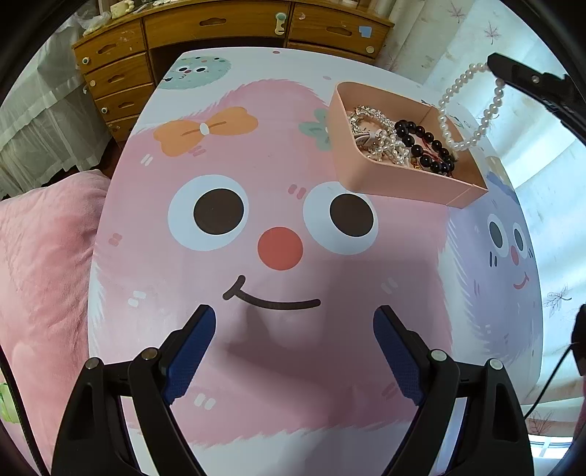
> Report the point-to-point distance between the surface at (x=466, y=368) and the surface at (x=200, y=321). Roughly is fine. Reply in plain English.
Looks like 12 cm.
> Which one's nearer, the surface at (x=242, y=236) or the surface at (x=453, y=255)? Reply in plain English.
The surface at (x=242, y=236).
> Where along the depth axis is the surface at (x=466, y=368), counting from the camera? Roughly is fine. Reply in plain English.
It's roughly 6 cm from the lens.
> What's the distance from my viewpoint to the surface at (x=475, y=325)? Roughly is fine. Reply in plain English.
That's 18 cm.
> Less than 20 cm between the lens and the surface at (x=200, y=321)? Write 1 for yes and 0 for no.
1
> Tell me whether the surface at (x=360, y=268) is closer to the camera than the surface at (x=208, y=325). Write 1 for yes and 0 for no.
0
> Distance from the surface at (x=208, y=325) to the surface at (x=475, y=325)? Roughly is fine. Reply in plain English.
That's roughly 26 cm.
